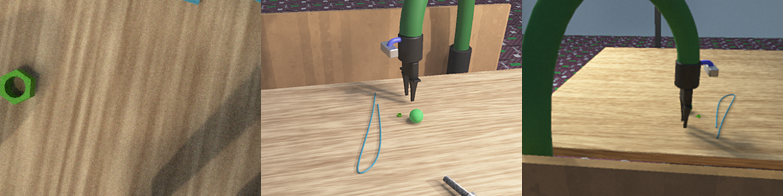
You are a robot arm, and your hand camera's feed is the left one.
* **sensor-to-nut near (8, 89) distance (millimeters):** 173
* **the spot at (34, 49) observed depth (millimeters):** 174
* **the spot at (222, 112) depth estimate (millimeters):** 169
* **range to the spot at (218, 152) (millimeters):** 171
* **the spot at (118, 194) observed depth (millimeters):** 176
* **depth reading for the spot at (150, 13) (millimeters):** 168
